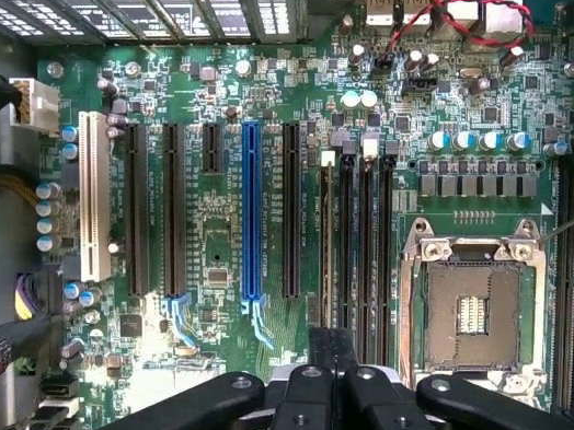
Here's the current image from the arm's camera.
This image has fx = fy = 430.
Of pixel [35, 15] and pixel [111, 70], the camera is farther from pixel [111, 70].
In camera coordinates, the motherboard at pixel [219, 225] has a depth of 22.8 centimeters.
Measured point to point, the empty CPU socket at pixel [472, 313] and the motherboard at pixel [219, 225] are 14.1 centimeters apart.
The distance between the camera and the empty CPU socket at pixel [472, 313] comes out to 22.4 centimeters.
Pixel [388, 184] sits 22.1 centimeters from the camera.
